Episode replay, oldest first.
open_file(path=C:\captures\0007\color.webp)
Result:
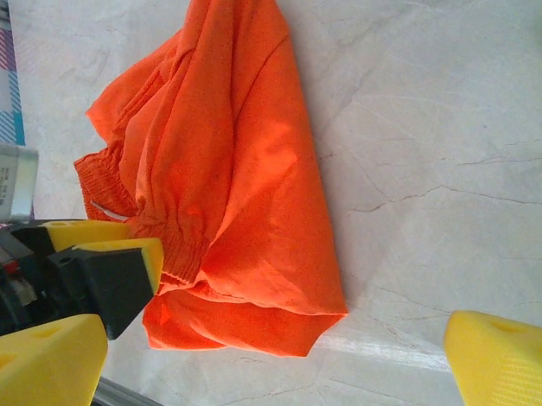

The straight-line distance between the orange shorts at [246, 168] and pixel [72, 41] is 415mm.
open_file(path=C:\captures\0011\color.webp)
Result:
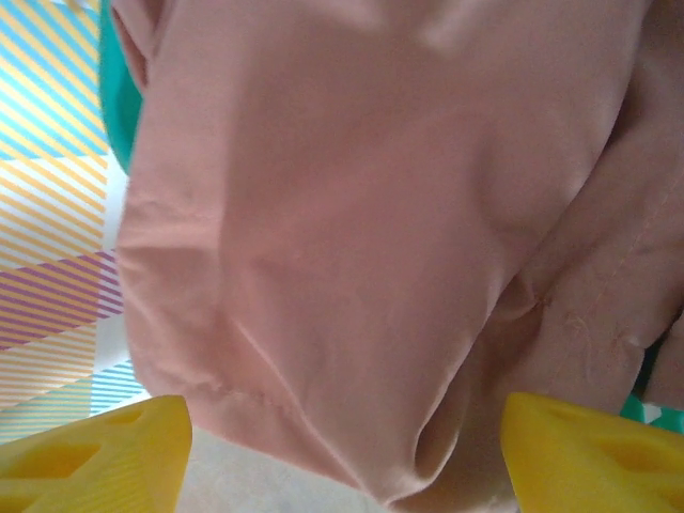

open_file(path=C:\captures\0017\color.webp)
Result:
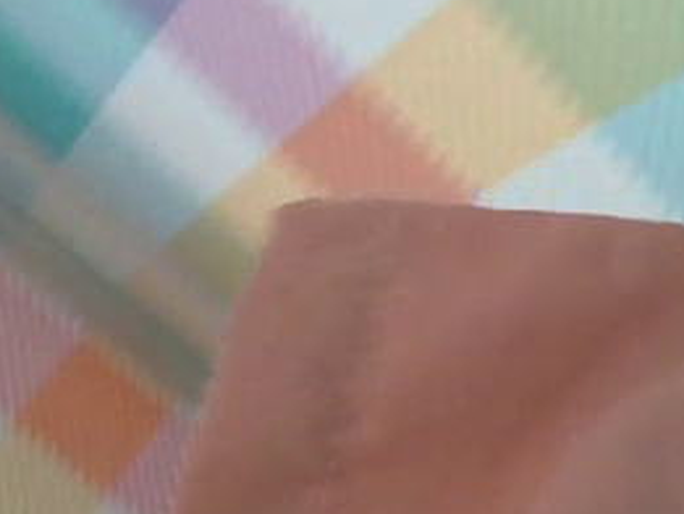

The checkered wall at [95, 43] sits 611mm from the camera.
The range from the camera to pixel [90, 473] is 755mm.
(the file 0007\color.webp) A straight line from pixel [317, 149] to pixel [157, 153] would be 124mm long.
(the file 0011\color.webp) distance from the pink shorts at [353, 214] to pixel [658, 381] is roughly 87mm
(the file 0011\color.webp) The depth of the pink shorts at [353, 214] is 108mm.
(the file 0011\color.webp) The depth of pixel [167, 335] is 127mm.
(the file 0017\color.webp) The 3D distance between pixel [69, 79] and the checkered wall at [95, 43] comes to 46mm.
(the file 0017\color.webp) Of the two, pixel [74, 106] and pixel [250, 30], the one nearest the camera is pixel [250, 30].
